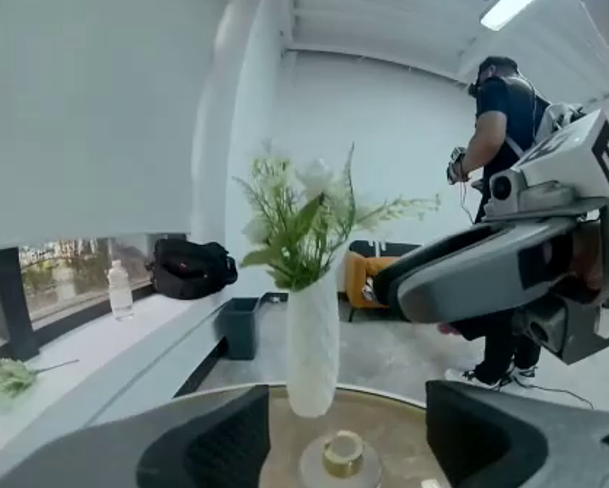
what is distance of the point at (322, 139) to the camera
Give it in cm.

223.7 cm

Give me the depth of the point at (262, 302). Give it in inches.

82.2 in

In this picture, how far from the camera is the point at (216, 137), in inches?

48.6 in

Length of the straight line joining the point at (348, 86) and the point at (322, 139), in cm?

70.2 cm

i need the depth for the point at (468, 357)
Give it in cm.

101.5 cm

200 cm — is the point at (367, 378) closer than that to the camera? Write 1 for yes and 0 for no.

1

